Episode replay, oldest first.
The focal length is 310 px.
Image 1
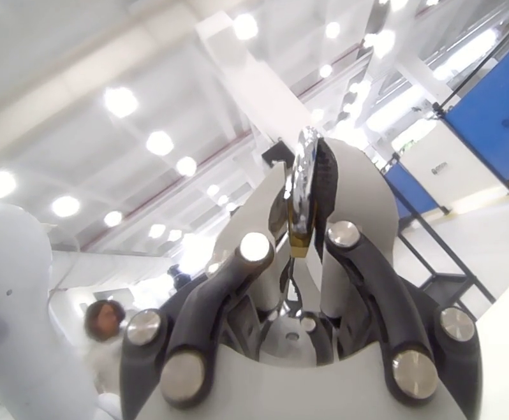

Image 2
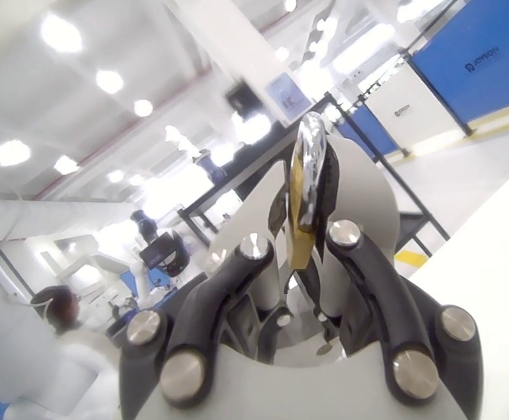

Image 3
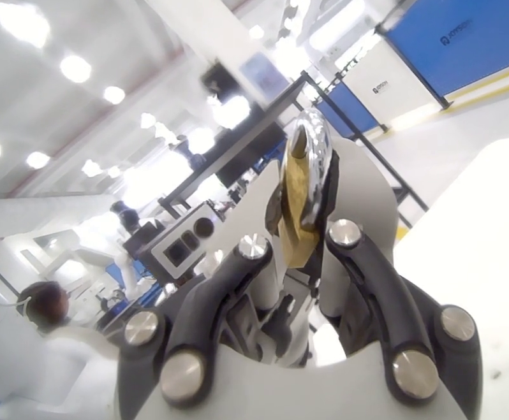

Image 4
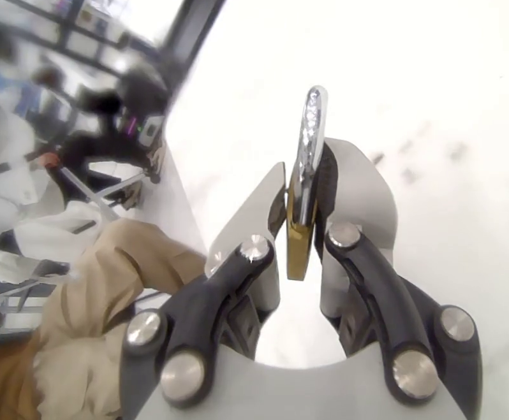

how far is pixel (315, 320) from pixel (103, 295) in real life roughly 71 cm
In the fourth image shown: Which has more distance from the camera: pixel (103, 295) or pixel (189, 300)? pixel (103, 295)
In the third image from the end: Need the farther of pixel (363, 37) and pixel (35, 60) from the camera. pixel (363, 37)
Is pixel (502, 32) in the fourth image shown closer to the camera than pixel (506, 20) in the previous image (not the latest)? yes
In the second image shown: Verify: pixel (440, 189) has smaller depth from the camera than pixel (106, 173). yes
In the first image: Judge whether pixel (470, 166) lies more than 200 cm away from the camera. yes
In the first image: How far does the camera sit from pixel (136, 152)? roughly 538 cm
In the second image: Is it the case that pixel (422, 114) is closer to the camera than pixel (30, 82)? yes
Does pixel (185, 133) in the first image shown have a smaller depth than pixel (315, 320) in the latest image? no
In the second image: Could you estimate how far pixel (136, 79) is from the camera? roughly 520 cm
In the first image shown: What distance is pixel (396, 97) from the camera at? roughly 656 cm
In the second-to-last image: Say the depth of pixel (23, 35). roughly 373 cm
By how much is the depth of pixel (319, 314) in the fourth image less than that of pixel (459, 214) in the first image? 314 cm
